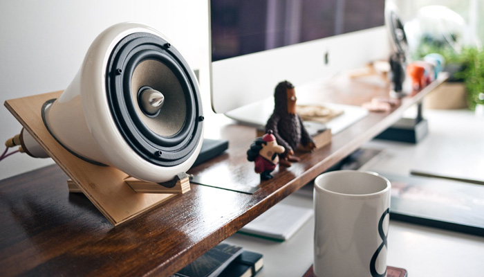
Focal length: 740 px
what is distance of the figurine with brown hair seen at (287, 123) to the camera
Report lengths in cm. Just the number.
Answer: 99.2
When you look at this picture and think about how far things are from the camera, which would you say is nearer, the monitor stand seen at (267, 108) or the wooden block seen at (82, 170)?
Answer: wooden block
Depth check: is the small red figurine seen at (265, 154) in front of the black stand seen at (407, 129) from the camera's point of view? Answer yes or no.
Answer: yes
